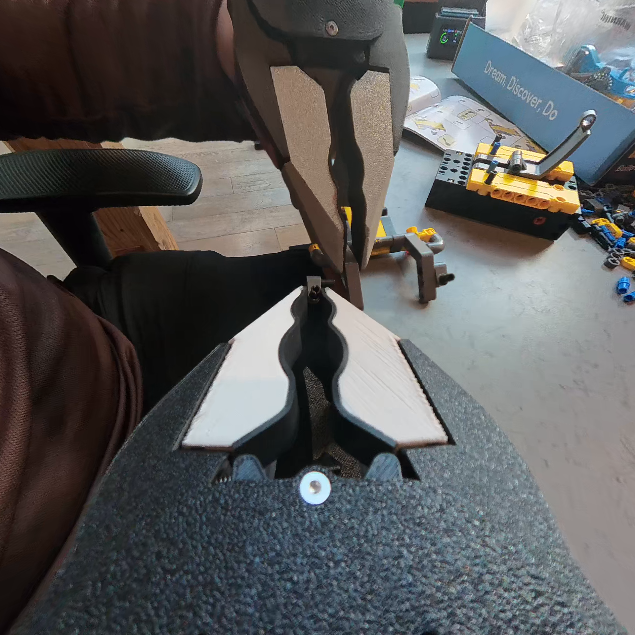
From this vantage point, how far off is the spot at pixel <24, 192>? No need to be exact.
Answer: Roughly 26 centimetres.
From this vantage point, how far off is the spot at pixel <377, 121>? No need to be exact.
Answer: Roughly 14 centimetres.
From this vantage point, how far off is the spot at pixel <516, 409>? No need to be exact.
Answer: Roughly 14 centimetres.
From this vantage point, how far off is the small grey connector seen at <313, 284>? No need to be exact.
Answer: Roughly 14 centimetres.
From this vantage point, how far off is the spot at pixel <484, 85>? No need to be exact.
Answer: Roughly 36 centimetres.
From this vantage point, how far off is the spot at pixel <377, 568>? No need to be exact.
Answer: Roughly 4 centimetres.
